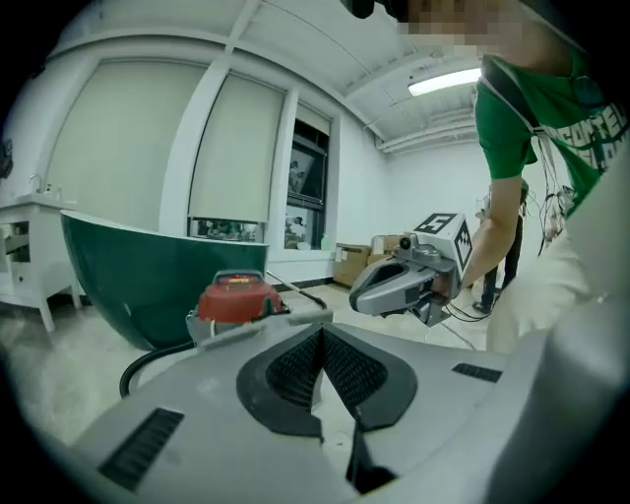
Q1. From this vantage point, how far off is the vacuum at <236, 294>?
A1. 28.7 cm.

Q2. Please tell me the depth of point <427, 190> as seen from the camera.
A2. Roughly 213.1 cm from the viewpoint.

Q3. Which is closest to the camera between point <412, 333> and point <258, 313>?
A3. Point <258, 313> is closer to the camera.

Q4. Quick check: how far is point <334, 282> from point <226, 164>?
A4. It's about 181.6 cm.

